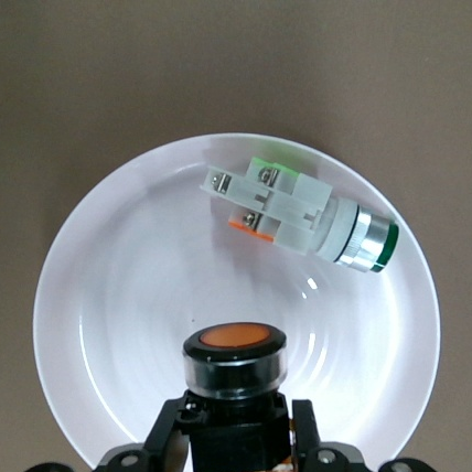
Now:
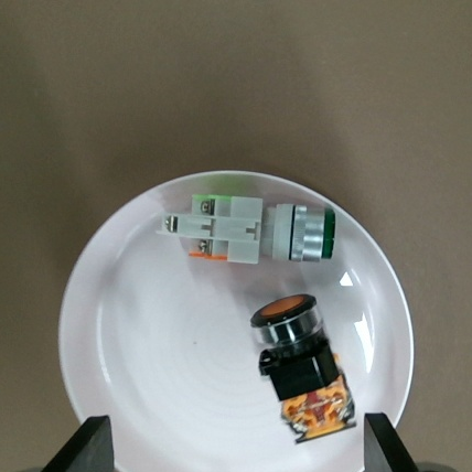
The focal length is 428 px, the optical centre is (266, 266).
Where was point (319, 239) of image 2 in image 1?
[376, 250]
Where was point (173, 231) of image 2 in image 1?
[221, 191]
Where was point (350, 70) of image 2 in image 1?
[451, 76]
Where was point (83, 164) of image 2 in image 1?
[122, 82]
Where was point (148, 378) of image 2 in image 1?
[128, 345]
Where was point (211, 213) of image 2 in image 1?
[270, 184]
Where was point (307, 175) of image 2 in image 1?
[371, 174]
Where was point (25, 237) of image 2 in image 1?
[27, 145]
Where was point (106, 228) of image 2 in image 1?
[134, 164]
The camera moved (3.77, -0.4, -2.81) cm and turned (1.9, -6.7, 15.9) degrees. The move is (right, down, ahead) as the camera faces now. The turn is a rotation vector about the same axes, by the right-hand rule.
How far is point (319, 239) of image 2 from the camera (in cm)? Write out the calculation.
Same point in image 1: (376, 250)
Lens distortion: small
Without the rotation = (376, 250) rotated by (-1.9, 6.7, -15.9) degrees = (423, 226)
Shift in x = 423 - 319 = 104 px
Pixels from centre = 423 - 266 = 157 px
Depth = (focal length × move right - pixels from centre × move ahead) / shift = (428 × 3.77 - 157 × (-2.81)) / 104 = (1613.56 - (-441.17)) / 104 = 2054.73 / 104 = 19.8 cm
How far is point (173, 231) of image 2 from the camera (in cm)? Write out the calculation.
Same point in image 1: (221, 191)
Lens distortion: small
Without the rotation = (221, 191) rotated by (-1.9, 6.7, -15.9) degrees = (254, 214)
Shift in x = 254 - 173 = 81 px
Pixels from centre = 254 - 266 = -12 px
Depth = (focal length × move right - pixels from centre × move ahead) / shift = (428 × 3.77 - (-12) × (-2.81)) / 81 = (1613.56 - 33.72) / 81 = 1579.84 / 81 = 19.5 cm
